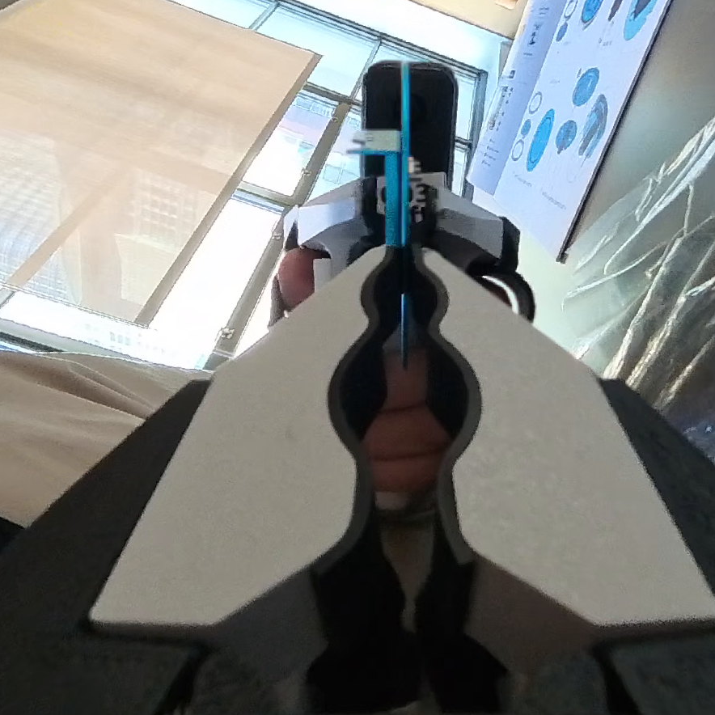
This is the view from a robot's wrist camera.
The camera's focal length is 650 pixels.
Of pixel (88, 15) and pixel (477, 377), the one sitting further away is pixel (88, 15).
Of pixel (634, 122) and pixel (50, 539), the one with the larger depth is pixel (634, 122).
The distance from the camera to pixel (9, 700) is 6.3 centimeters.
Looking through the camera, pixel (27, 662) is about 6.5 centimeters away.
From pixel (48, 295) to pixel (88, 15) it is 190.7 centimeters.
The estimated depth of pixel (48, 295) from the camera is 219.6 centimeters.
